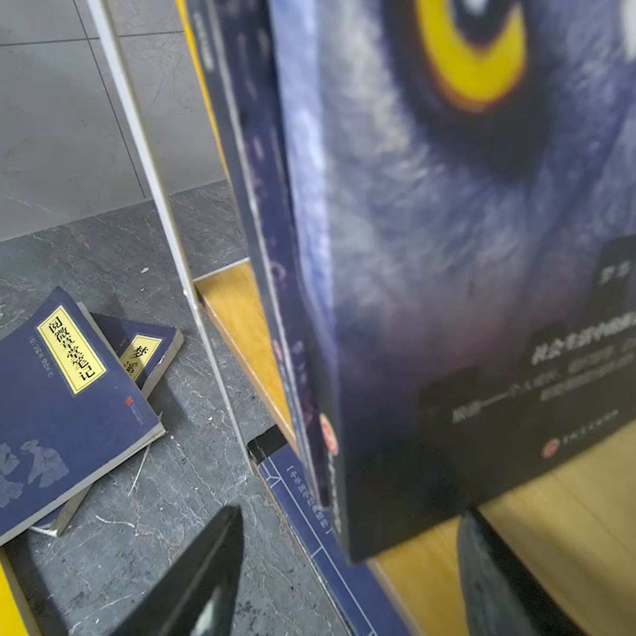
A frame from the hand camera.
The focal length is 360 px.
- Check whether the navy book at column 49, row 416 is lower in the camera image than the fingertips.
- No.
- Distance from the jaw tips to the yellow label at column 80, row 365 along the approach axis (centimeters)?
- Approx. 22.2 cm.
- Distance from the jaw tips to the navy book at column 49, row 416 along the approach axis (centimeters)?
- Approx. 18.2 cm.
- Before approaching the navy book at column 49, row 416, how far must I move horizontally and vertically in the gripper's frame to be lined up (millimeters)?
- To line the gripper up with the navy book at column 49, row 416 in its own frame, it should move 257 mm left and 122 mm down.
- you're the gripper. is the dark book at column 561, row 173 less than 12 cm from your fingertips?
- yes
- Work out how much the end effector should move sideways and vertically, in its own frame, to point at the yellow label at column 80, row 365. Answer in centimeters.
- It's 24.7 cm left and 9.9 cm down in the gripper's frame.
